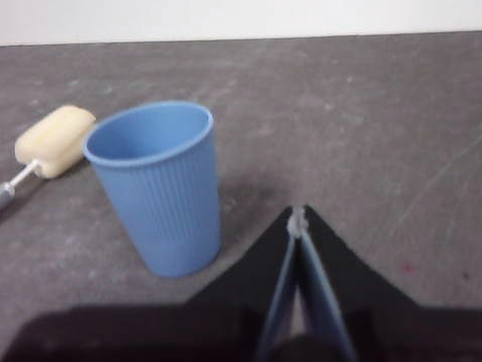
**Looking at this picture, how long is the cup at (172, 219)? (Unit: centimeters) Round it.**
12 centimeters.

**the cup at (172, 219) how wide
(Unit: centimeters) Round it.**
7 centimeters.

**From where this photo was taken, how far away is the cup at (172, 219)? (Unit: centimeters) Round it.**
28 centimeters.

